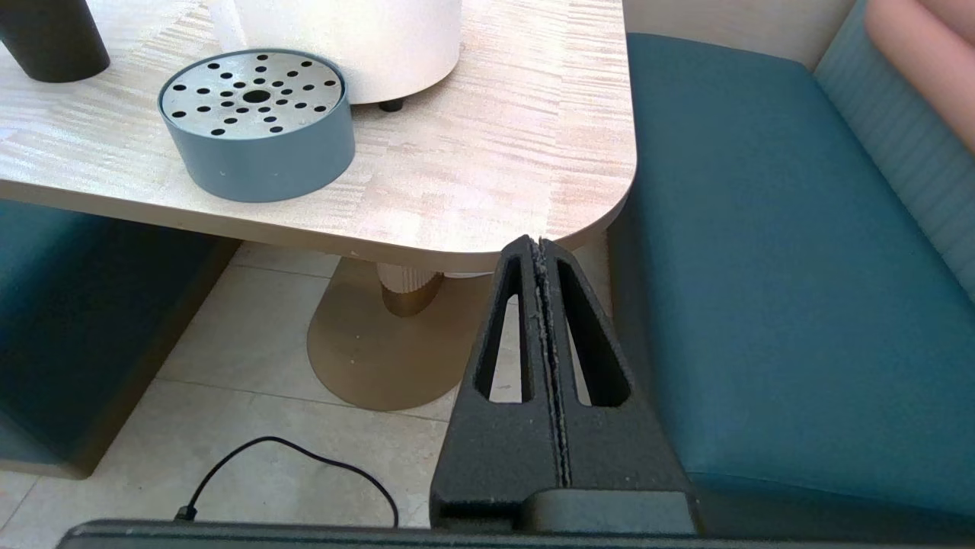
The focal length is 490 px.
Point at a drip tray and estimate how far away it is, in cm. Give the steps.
Position in the image: (257, 126)
Edge pixels: (175, 143), (350, 107)
Span in the image = √((350 - 175)² + (143 - 107)²) = 179 px
Real span ≈ 11.2 cm
Depth = focal length · real span / span in the image = 490 · 11.2 / 179 = 30.7 cm
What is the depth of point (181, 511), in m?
0.87
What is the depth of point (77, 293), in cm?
76.2
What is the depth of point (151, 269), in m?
0.93
